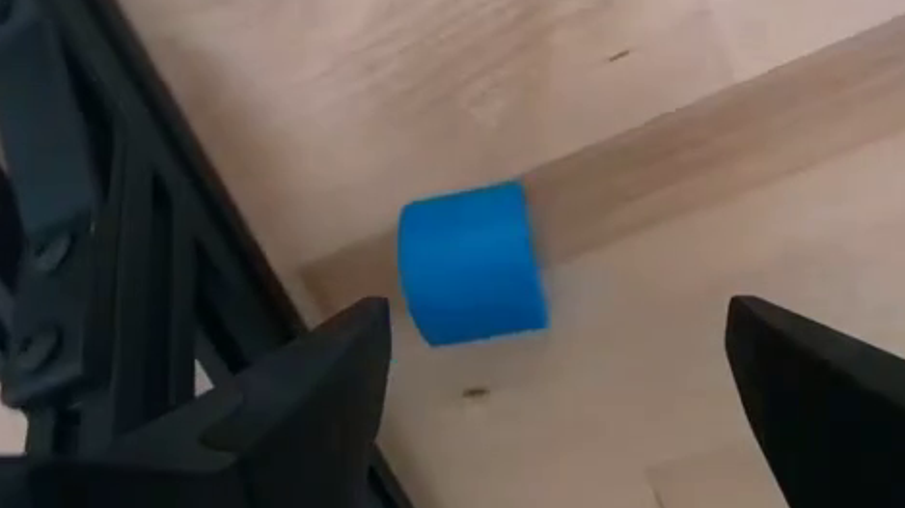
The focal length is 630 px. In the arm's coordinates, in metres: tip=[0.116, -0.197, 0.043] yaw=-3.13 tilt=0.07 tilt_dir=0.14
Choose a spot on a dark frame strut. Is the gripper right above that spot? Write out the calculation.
Dark frame strut: pixel (85, 232)
Where the gripper would land: (549, 222)
Offset right in the image ≈ -0.091 m
Offset up in the image ≈ 0.011 m
Image right, in the arm's axes = (cos(yaw), sin(yaw)) = (cos(-3.13), sin(-3.13)) = (-1.000, -0.012)
Image up, in the arm's axes = (-sin(yaw), cos(yaw)) = (0.012, -1.000)
Move = offset right × image right + offset up × image up = -0.091 × (-1.000, -0.012) + 0.011 × (0.012, -1.000) = (0.091, -0.010) m
Goal = tip + move = (0.116, -0.197) + (0.091, -0.010) = (0.207, -0.207) m
Distance to move = √(0.091² + (-0.010)²) = 0.092 m
Lined up (within 0.02 m)? 0.092 ≥ 0.02, so no
